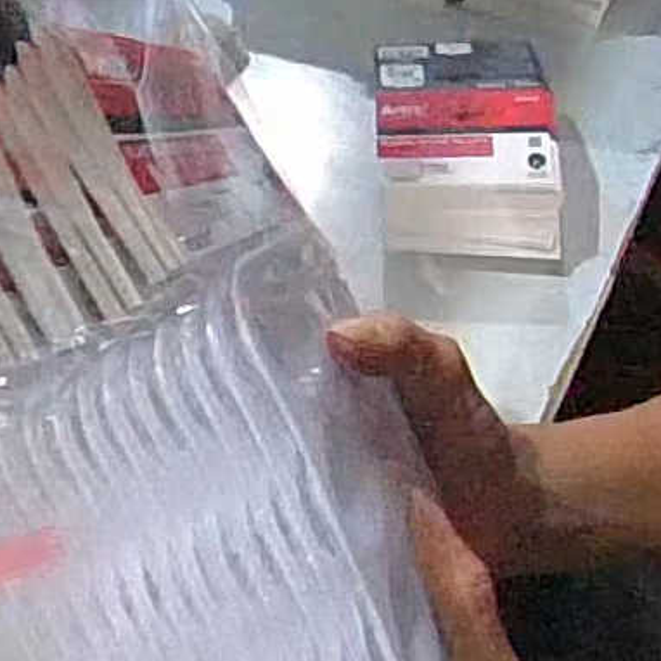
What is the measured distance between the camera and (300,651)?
0.245m

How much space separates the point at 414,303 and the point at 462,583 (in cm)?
32.2

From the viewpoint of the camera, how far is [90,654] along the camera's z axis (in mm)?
254

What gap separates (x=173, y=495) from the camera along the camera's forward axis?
24.4cm

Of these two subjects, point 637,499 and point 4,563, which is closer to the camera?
point 4,563

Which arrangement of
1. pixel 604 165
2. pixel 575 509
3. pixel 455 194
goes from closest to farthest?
1. pixel 575 509
2. pixel 455 194
3. pixel 604 165

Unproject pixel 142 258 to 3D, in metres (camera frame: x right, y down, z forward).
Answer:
(-0.043, -0.017, 0.228)

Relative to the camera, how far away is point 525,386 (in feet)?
1.793

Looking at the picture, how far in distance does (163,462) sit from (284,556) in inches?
1.44

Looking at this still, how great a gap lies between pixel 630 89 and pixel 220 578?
554 mm

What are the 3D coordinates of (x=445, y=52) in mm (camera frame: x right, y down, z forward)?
(73, -176, 621)

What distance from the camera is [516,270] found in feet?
1.930

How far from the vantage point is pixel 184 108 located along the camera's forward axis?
0.272 meters

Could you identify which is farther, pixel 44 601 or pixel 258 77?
pixel 258 77

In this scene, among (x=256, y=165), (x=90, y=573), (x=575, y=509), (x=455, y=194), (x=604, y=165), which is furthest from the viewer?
(x=604, y=165)

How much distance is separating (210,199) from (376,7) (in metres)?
0.553

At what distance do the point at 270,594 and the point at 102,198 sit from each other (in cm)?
10.3

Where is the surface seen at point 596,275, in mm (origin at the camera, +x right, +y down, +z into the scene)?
(156, -33, 592)

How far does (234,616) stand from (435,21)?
1.958ft

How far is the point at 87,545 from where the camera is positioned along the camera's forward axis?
0.248 meters

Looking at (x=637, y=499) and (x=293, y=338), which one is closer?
(x=293, y=338)

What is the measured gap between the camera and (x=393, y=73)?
0.603m

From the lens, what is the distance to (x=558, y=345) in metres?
0.565
